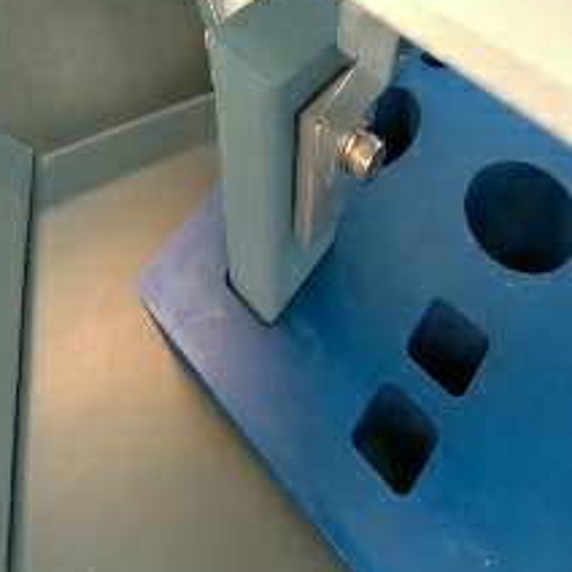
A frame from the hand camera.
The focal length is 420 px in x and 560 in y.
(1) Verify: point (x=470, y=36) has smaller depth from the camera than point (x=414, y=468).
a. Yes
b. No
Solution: a
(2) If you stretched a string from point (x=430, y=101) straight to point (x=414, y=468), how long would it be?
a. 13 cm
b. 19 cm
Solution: a
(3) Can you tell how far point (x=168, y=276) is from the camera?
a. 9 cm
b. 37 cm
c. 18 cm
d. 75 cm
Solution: c
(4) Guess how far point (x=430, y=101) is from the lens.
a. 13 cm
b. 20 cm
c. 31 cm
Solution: b
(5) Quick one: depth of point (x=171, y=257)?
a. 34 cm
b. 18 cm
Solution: b
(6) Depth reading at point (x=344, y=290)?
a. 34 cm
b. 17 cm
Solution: b
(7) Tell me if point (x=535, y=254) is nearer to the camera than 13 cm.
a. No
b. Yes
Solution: a
